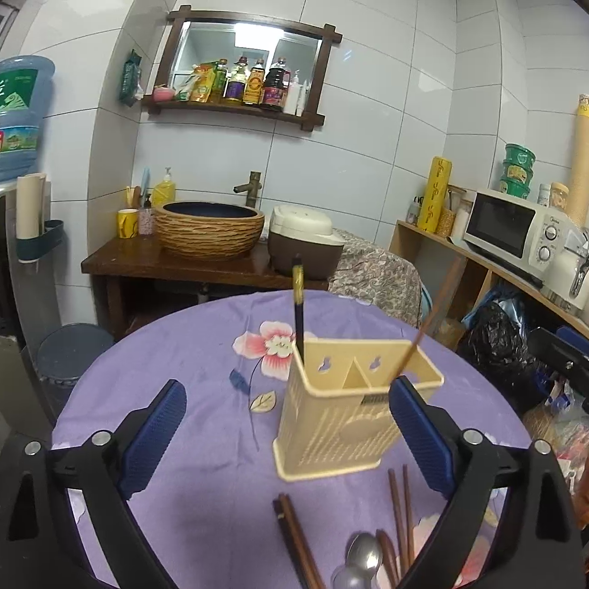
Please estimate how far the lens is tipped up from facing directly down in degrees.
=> 65
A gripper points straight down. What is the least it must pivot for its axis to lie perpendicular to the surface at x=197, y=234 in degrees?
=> 82
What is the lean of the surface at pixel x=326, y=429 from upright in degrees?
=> 2
